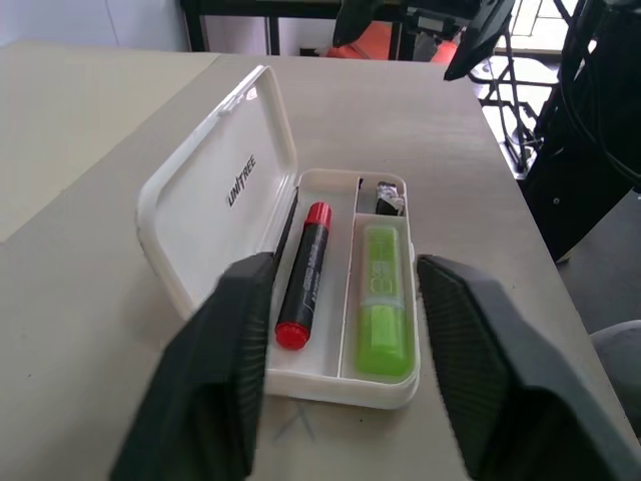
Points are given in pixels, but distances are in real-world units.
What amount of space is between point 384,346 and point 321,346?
34 millimetres

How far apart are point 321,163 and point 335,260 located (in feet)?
0.431

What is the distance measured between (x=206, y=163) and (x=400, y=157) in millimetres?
232

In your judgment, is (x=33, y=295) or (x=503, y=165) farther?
(x=503, y=165)

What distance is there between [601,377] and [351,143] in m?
0.284

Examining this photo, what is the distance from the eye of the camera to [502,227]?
29.1 centimetres

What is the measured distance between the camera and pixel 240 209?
0.741 ft

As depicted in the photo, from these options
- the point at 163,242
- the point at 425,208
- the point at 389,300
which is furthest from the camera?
the point at 425,208

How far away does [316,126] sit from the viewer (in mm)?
429

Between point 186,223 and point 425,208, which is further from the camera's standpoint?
point 425,208

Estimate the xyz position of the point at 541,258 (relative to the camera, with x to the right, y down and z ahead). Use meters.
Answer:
(0.149, 0.010, 0.264)

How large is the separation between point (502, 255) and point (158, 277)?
22.0cm

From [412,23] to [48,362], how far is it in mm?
313

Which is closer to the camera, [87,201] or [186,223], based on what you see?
[186,223]

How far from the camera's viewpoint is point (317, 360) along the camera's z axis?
0.651ft

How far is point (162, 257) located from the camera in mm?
143

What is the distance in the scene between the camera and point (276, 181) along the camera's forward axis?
0.962ft

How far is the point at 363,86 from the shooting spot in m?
0.536

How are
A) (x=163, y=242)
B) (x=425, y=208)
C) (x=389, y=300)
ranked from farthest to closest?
(x=425, y=208) > (x=389, y=300) > (x=163, y=242)

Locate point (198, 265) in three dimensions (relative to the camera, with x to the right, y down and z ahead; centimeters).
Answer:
(-5.3, 1.0, 17.2)

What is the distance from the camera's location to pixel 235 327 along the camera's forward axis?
0.230ft

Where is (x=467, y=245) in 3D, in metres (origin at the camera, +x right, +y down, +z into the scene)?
(0.102, 0.002, 0.276)

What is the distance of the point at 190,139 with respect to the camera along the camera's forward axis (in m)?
0.171
